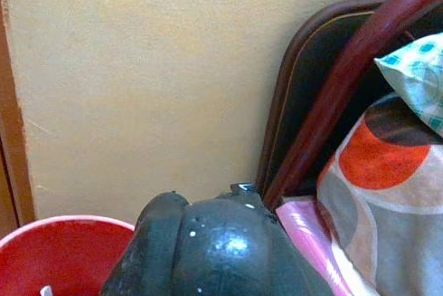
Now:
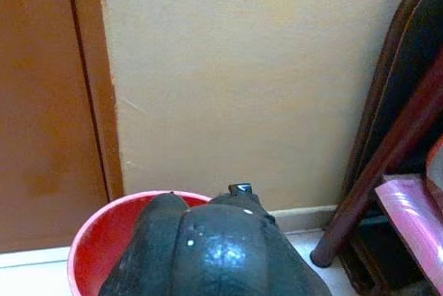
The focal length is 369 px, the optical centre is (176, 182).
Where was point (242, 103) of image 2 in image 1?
[153, 129]
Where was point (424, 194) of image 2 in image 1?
[316, 214]
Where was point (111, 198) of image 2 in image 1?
[21, 224]
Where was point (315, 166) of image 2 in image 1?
[224, 188]
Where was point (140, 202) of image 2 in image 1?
[52, 227]
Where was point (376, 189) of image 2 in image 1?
[277, 210]
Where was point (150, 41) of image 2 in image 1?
[58, 66]
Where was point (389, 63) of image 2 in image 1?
[282, 98]
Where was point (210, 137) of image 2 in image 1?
[123, 161]
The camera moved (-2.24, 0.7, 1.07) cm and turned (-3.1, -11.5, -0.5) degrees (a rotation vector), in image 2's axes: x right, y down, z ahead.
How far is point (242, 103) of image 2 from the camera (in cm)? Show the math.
Match in image 1: (153, 129)
Lens distortion: small
Corrected for the turn = (153, 129) rotated by (3.1, 11.5, 0.5) degrees = (228, 108)
Shift in x = 228 − 242 = -14 px
Pixels from centre = 228 − 176 = 52 px
Depth = (focal length × move right − pixels from centre × move ahead) ÷ shift = (369 × (-2.24) − 52 × 1.07) ÷ (-14) = (-826.56 − 55.64) ÷ (-14) = -882.2 ÷ (-14) = 63.0 cm
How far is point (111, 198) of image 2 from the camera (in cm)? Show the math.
Match in image 1: (21, 224)
Lens distortion: small
Corrected for the turn = (21, 224) rotated by (3.1, 11.5, 0.5) degrees = (103, 201)
Shift in x = 103 − 111 = -8 px, too small to triangulate
Depth ≈ 75.9 cm
